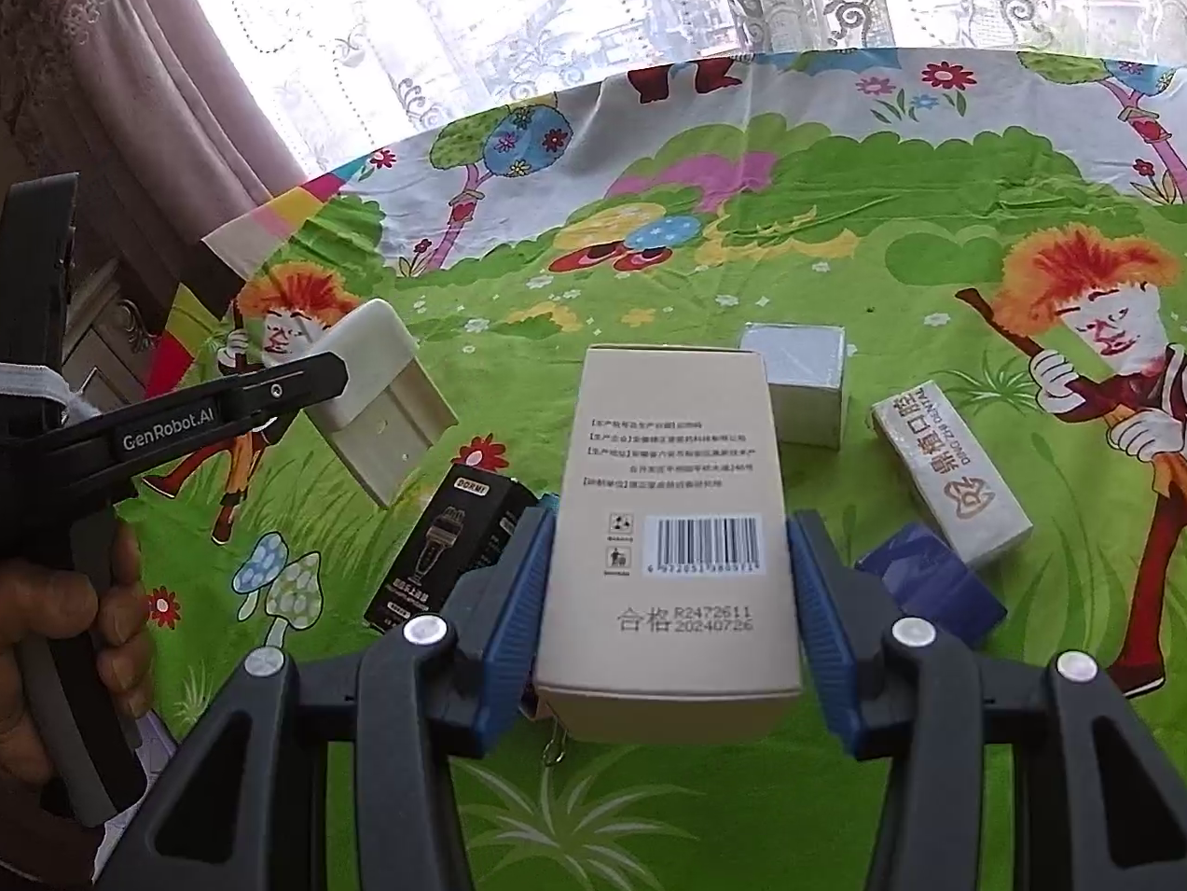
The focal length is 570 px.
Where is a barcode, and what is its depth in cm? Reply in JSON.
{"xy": [672, 526], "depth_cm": 11.4}
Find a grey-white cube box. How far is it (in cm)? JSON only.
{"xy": [799, 387], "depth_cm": 21.3}
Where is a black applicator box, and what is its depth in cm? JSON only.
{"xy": [448, 547], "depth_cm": 20.6}
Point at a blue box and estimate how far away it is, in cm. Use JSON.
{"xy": [928, 591], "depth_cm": 15.7}
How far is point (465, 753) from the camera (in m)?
0.061
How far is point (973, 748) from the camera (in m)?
0.049
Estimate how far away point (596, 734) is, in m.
0.107
